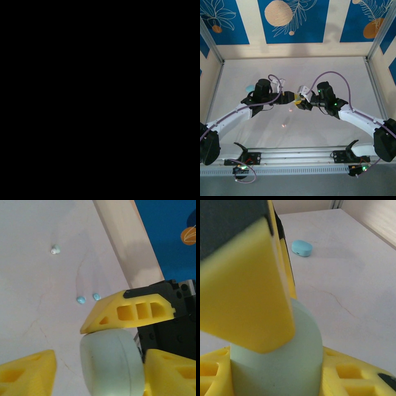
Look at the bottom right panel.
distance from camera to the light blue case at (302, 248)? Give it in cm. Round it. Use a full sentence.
The light blue case at (302, 248) sits 45 cm from the camera.
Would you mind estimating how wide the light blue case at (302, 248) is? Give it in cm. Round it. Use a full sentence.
The width of the light blue case at (302, 248) is 6 cm.
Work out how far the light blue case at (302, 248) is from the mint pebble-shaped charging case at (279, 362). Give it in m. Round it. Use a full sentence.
The mint pebble-shaped charging case at (279, 362) lies at a distance from the light blue case at (302, 248) of about 0.42 m.
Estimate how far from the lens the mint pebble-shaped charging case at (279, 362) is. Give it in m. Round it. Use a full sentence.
Looking through the camera, the mint pebble-shaped charging case at (279, 362) is about 0.07 m away.
